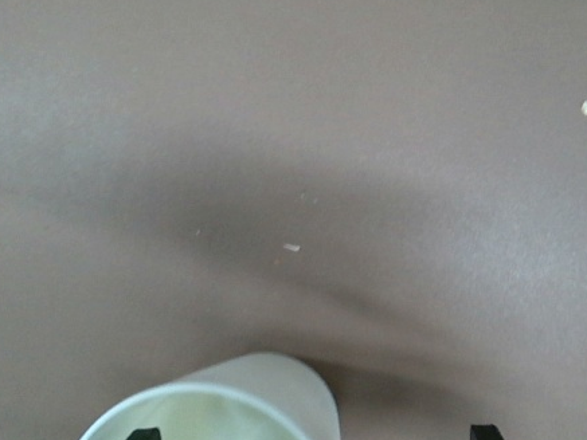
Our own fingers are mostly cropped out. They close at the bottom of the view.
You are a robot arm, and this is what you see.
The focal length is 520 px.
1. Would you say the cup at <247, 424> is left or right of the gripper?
left
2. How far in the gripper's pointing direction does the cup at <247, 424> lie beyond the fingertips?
4.4 centimetres
